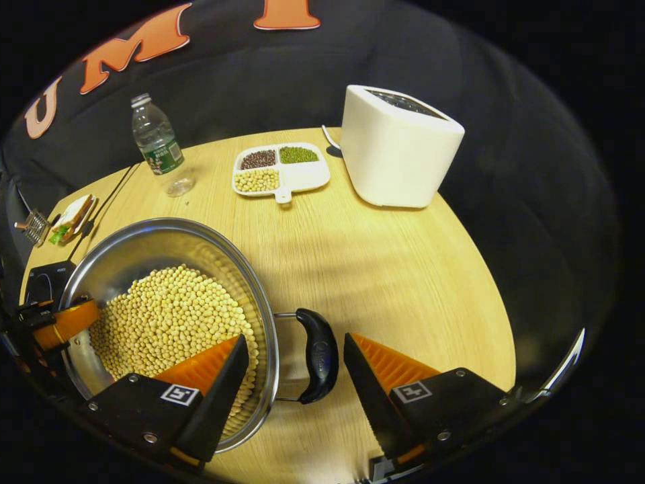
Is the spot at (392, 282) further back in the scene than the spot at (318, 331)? Yes.
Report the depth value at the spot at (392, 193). 27.2 cm.
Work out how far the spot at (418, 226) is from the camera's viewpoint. 28.2 cm.
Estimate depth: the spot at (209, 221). 28.1 cm.
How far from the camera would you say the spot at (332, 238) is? 26.3 cm.
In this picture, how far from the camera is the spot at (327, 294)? 21.7 cm.
